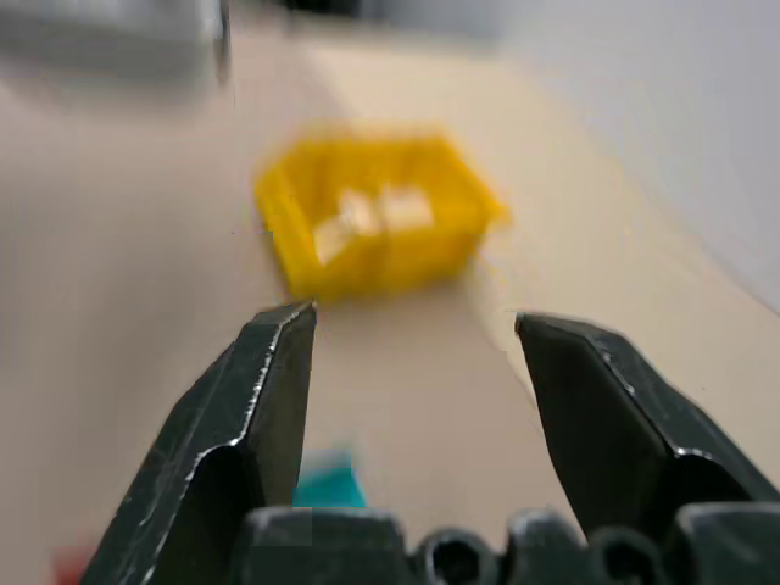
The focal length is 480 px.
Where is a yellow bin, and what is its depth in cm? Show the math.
Pixel: (377, 207)
Edges: (263, 225), (493, 195)
Apparent size = √((493 − 263)² + (225 − 195)²) = 232 px
Real size ≈ 18.0 cm
Depth = focal length × real size ÷ apparent size = 480 × 18.0 ÷ 232 = 37.2 cm
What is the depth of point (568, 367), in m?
0.078
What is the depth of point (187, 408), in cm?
6.1
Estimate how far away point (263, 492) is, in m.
0.060
